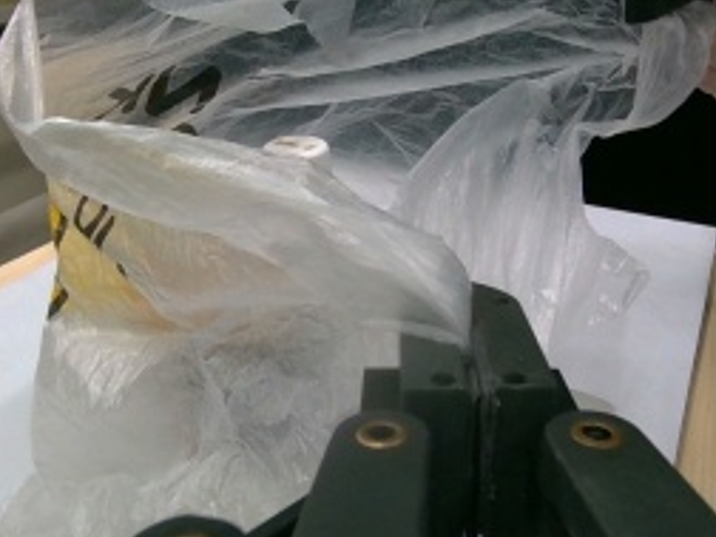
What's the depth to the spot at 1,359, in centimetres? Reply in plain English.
Looking through the camera, the spot at 1,359 is about 42.5cm away.
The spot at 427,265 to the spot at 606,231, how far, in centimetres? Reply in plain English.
The direct distance between the spot at 427,265 and the spot at 606,231 works out to 48.5cm.
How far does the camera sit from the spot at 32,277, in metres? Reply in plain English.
The spot at 32,277 is at a depth of 0.516m.
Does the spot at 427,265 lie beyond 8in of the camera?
No
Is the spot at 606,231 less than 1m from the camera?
Yes
